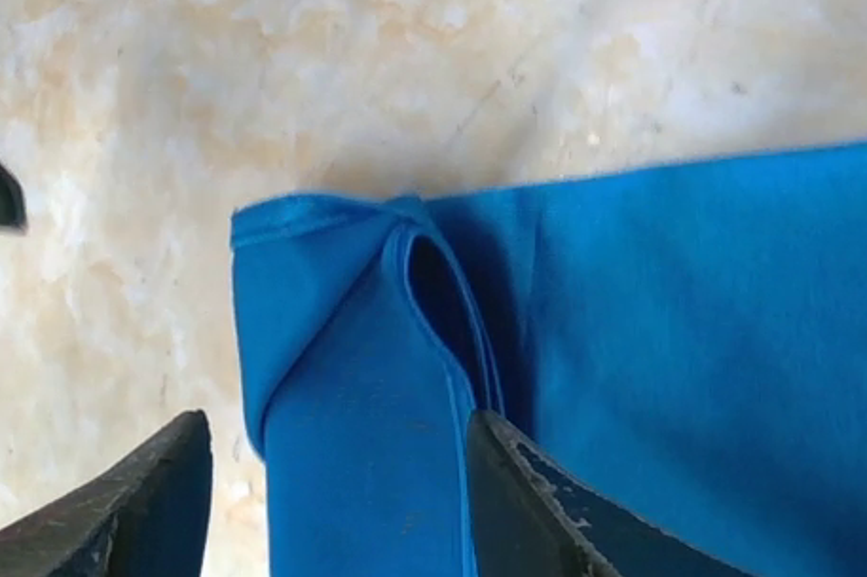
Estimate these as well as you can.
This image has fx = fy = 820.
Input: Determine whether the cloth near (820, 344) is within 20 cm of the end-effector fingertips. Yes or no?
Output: Yes
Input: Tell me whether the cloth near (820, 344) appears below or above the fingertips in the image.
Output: Above
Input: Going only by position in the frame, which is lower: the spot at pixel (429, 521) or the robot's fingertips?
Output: The spot at pixel (429, 521)
